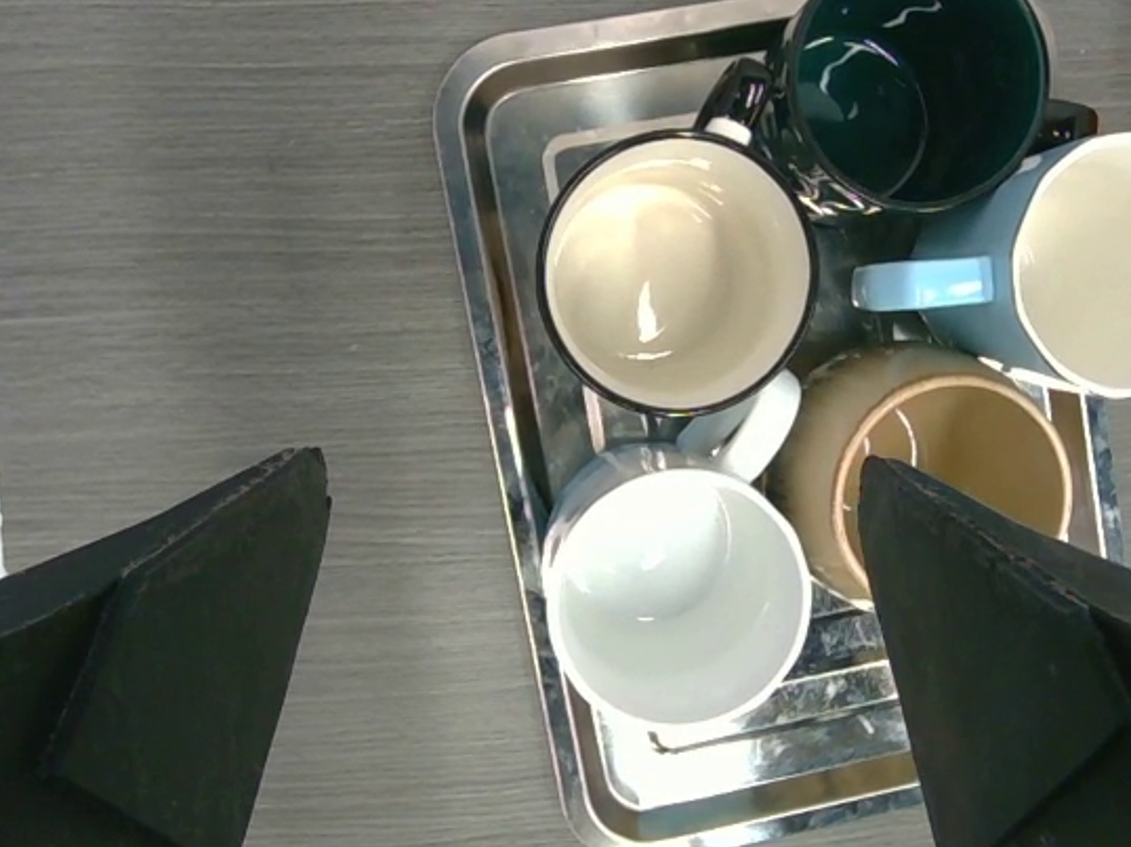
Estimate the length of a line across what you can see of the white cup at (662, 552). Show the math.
Actual span ≈ 8.4 cm
Endpoints: (544, 559), (800, 545)
Span in pixels = √((800 - 544)² + (559 - 545)²) = 256 px
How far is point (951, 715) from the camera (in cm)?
10.9
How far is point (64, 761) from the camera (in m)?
0.08
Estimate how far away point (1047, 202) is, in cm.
29.1
